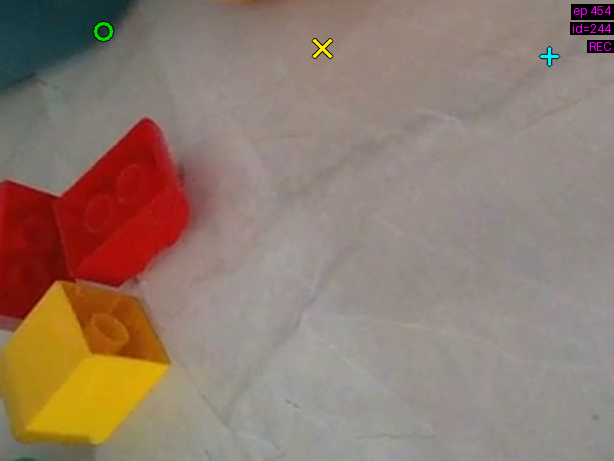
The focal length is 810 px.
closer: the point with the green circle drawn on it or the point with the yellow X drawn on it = the point with the yellow X drawn on it
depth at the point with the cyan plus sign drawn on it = 206 mm
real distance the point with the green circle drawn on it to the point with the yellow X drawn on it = 111 mm
